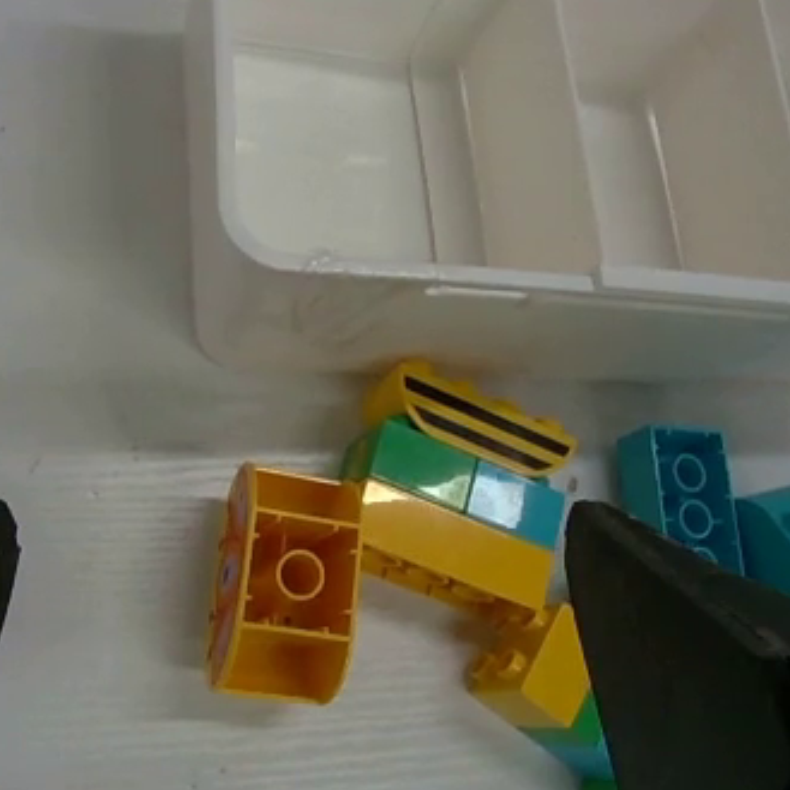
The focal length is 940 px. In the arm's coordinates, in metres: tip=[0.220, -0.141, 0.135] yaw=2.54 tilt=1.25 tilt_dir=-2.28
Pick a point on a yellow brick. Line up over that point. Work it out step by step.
Yellow brick: pixel (286, 594)
Spot straight below the gripper: (173, 625)
Gap right in the picture ≈ 0.023 m
Gap up in the picture ≈ 0.004 m
Picture right, in the arm's axes = (cos(yaw), sin(yaw)) = (cos(2.54), sin(2.54)) = (-0.824, 0.566)
Picture up, in the arm's axes = (-sin(yaw), cos(yaw)) = (-0.566, -0.824)
Move = gap right · picture right + gap up · picture up = 0.023 · (-0.824, 0.566) + 0.004 · (-0.566, -0.824) = (-0.021, 0.010) m
New position = tip + move = (0.220, -0.141) + (-0.021, 0.010) = (0.199, -0.131) m
Distance to move = √((-0.021)² + 0.010²) = 0.023 m
Lined up before the move (within 0.02 m)? 0.023 ≥ 0.02, so no
